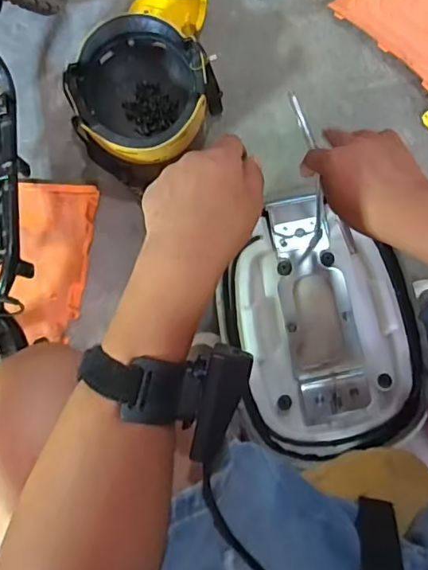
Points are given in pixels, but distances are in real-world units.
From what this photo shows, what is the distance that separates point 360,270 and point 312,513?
1.154 feet

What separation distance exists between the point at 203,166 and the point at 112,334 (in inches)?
5.13

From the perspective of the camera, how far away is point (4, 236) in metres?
0.67

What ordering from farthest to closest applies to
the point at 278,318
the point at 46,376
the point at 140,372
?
the point at 278,318, the point at 46,376, the point at 140,372

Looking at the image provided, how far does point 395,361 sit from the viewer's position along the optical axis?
0.76 metres

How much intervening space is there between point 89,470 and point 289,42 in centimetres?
80.9

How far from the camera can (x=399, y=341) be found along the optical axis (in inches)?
29.42

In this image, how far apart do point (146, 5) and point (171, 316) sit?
2.642 feet

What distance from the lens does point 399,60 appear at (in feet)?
2.77

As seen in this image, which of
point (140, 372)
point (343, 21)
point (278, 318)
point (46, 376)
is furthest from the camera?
point (343, 21)

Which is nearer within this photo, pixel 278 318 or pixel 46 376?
pixel 46 376

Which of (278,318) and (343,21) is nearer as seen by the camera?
(278,318)

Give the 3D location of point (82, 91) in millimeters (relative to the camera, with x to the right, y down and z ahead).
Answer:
(-209, -309, 806)

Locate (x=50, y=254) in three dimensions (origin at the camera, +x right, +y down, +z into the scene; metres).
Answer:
(-0.265, -0.060, 0.902)

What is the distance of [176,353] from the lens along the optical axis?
358 mm

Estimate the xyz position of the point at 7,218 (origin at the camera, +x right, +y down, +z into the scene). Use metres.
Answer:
(-0.253, -0.089, 0.673)

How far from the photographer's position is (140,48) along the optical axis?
2.806 ft

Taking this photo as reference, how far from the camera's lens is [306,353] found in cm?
79.1

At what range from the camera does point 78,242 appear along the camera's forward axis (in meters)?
0.90

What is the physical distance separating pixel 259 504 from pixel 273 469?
0.186 feet

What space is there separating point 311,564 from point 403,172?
1.065 feet

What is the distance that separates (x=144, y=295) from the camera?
35.3cm

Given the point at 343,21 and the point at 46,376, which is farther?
the point at 343,21
